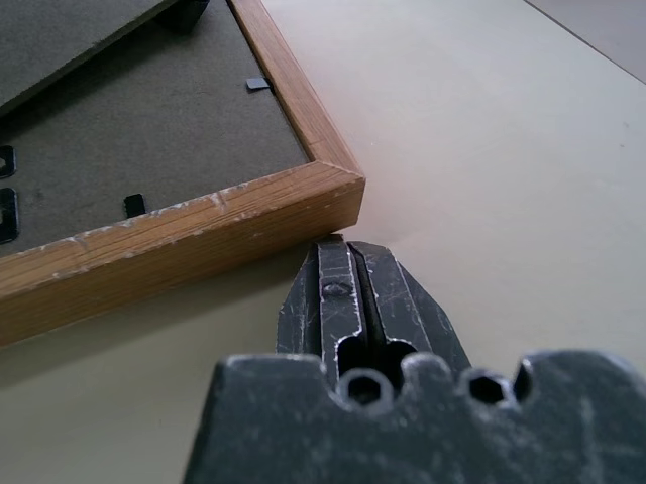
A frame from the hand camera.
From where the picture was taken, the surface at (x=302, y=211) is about 97 millimeters away.
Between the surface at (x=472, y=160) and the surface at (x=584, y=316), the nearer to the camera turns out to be the surface at (x=584, y=316).
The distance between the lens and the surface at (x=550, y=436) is 42 millimeters.
